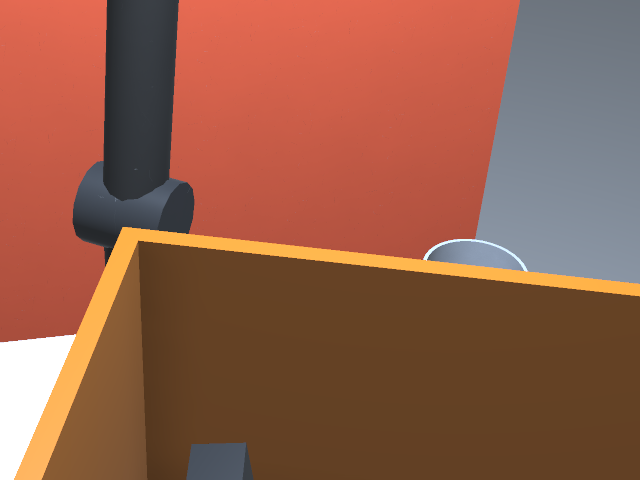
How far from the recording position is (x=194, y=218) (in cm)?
115.6

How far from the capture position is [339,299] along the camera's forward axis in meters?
0.65

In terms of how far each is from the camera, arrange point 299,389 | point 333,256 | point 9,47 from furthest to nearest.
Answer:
1. point 9,47
2. point 299,389
3. point 333,256

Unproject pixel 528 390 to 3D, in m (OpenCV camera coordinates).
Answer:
(0.132, 0.096, 0.677)

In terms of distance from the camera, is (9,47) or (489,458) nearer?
(489,458)

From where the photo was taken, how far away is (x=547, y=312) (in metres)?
0.64

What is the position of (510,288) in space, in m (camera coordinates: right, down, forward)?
(0.113, 0.029, 0.632)

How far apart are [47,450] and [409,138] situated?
0.73m

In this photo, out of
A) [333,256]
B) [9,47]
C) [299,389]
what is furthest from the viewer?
[9,47]

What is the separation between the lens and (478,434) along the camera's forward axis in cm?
70.4

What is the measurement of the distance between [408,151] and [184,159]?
247 mm

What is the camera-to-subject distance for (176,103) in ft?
3.51

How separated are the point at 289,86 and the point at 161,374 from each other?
467 mm

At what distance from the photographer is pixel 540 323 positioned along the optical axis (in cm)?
64.5

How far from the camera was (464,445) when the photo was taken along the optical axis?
711 mm

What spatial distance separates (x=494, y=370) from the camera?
0.67m

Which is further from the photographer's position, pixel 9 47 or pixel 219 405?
pixel 9 47

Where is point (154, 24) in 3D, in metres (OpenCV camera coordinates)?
(-0.108, -0.140, 0.694)

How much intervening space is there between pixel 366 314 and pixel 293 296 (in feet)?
0.15

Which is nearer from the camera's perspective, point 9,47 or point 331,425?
point 331,425

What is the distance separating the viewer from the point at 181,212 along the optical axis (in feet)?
2.55

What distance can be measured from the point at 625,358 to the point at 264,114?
21.58 inches

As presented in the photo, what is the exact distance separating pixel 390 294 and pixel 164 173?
205mm
